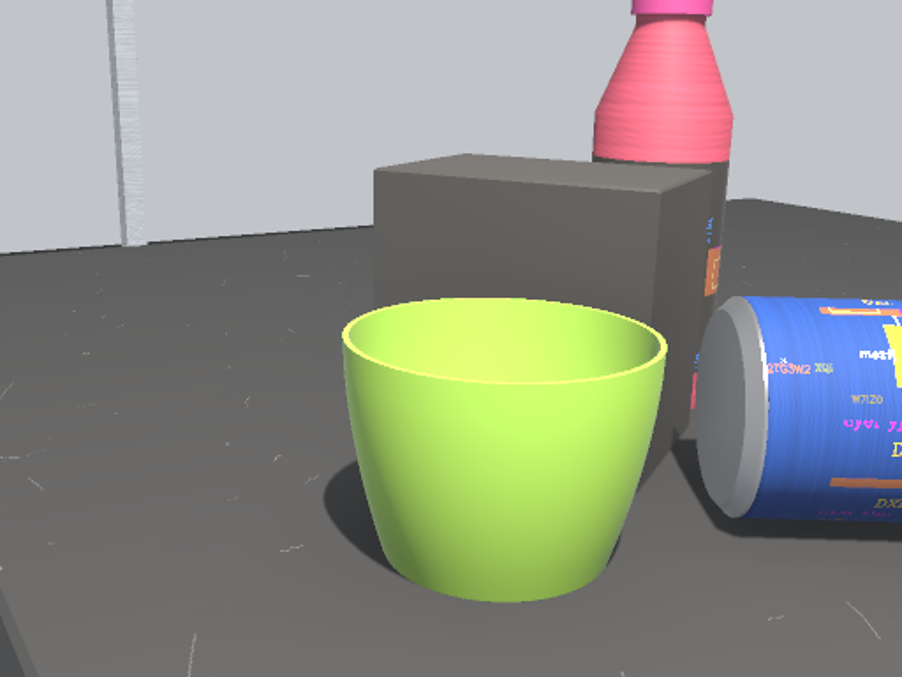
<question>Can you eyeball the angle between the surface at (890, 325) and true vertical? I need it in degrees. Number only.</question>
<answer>66</answer>
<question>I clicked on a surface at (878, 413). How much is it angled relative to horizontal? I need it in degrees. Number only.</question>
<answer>73</answer>
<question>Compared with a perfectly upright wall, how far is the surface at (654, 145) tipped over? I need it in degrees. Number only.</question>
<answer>0</answer>
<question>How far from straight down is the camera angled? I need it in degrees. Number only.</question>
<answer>74</answer>
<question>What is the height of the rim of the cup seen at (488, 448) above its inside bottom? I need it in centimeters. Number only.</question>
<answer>5.3</answer>
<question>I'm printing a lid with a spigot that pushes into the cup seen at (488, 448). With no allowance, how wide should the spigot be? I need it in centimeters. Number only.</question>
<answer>8.2</answer>
